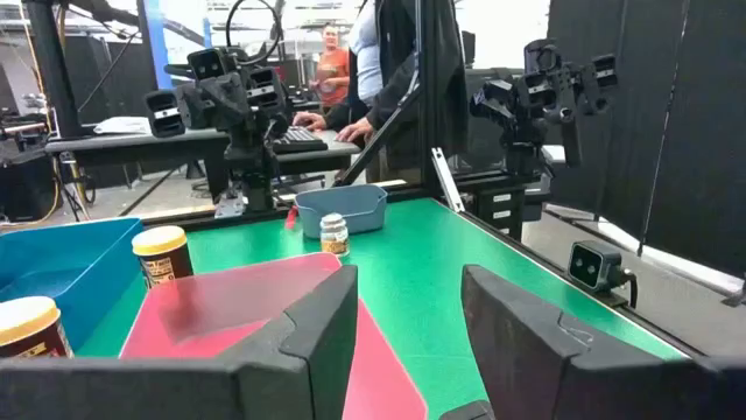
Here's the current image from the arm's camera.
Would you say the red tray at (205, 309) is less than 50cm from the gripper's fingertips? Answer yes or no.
yes
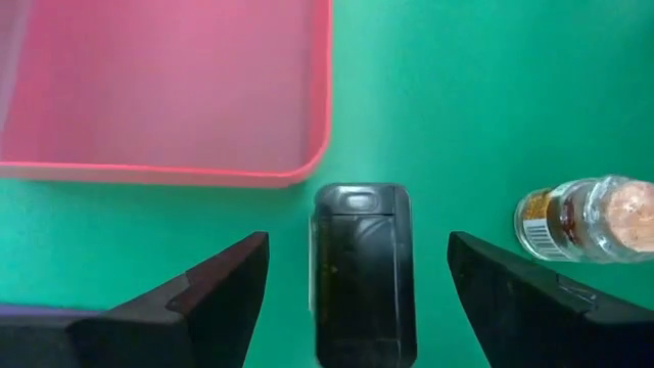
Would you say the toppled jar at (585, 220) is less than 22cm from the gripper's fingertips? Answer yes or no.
yes
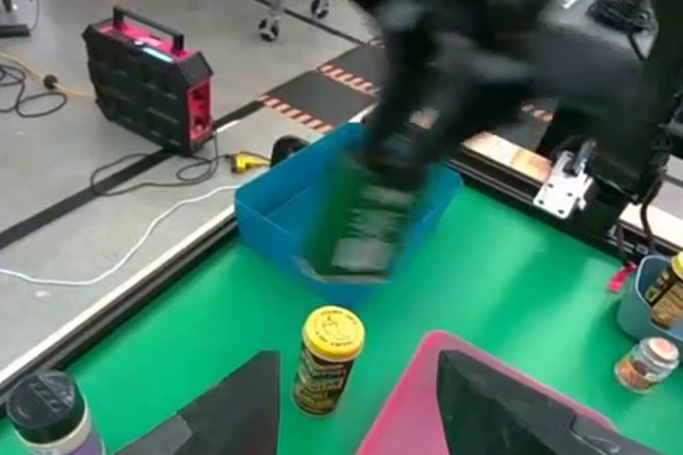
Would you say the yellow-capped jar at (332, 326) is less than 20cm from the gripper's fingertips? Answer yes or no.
no
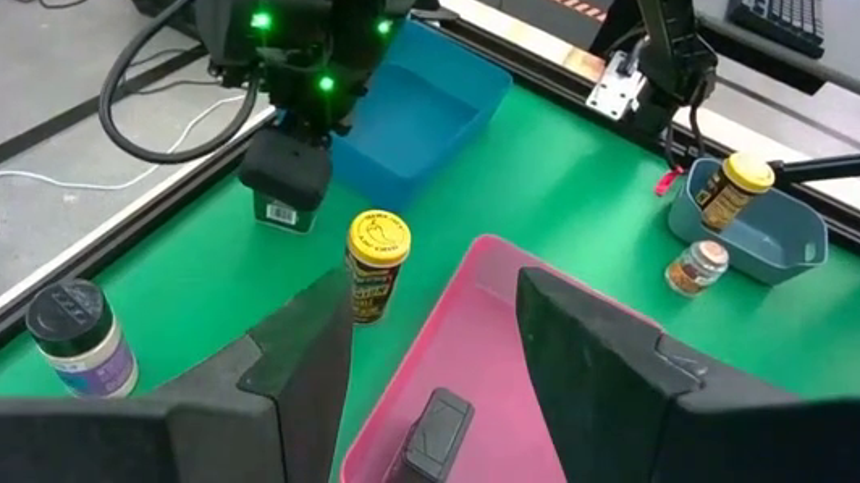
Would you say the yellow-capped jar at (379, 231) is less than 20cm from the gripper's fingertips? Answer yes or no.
no
